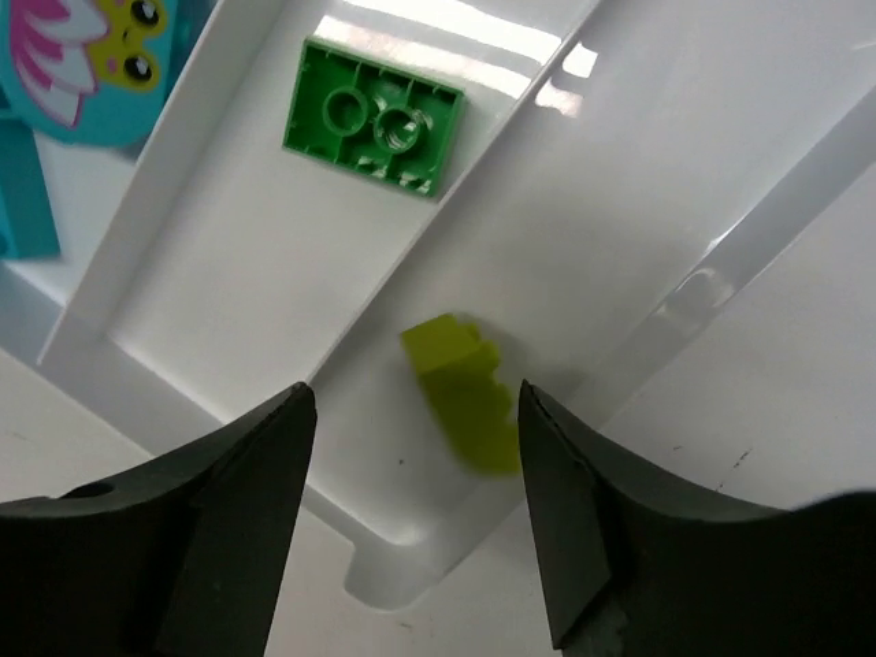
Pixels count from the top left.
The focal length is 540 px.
fingertip closer (the blurred yellow-green brick at (463, 390) or the green brick at (374, 117)):
blurred yellow-green brick
